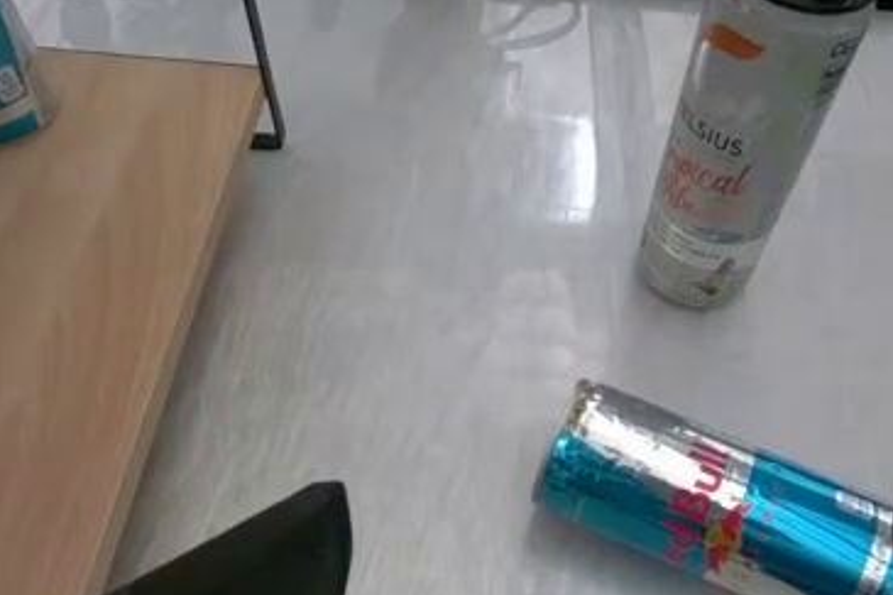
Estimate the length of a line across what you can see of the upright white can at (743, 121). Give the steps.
Actual size ≈ 5.3 cm
Edge pixels: (679, 104), (813, 140)
Size in the image = sqrt((813 - 679)^2 + (140 - 104)^2) = 139 px
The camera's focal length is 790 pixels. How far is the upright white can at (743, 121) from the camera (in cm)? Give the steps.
Distance = focal length * actual size / size in the image = 790 * 5.3 / 139 = 30.1 cm
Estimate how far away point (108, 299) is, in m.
0.296
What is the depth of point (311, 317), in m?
0.369
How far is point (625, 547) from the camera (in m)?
0.320
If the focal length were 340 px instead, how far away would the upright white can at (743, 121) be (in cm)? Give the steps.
Distance = focal length * actual size / size in the image = 340 * 5.3 / 139 = 13.0 cm
